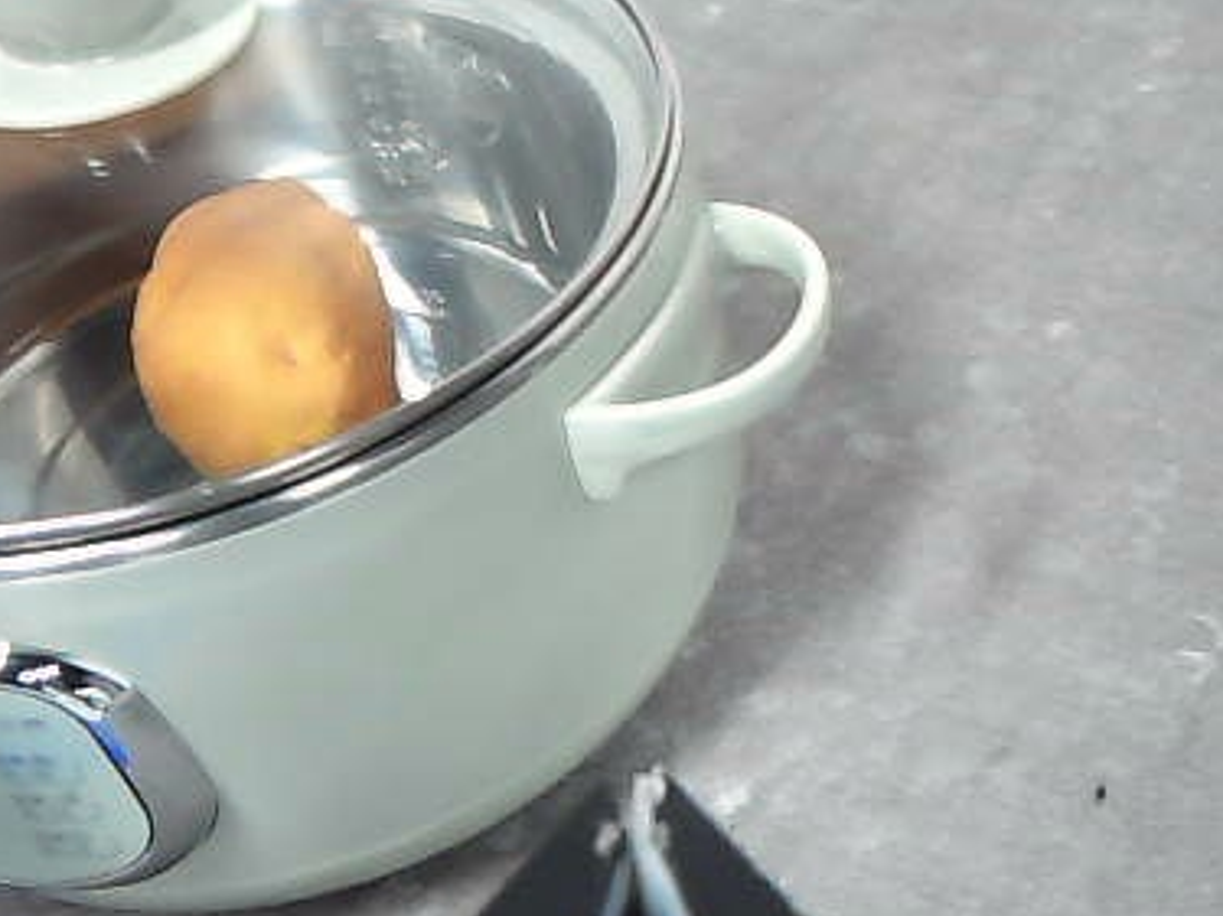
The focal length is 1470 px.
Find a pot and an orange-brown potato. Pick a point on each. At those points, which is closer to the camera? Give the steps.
Pot: pixel (412, 634), depth ≈ 28.4 cm
Orange-brown potato: pixel (265, 327), depth ≈ 34.4 cm
Comparison: 28.4 < 34.4
Closer: pot
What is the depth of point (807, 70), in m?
0.58
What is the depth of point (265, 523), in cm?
25.4
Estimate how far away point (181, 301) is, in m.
0.35
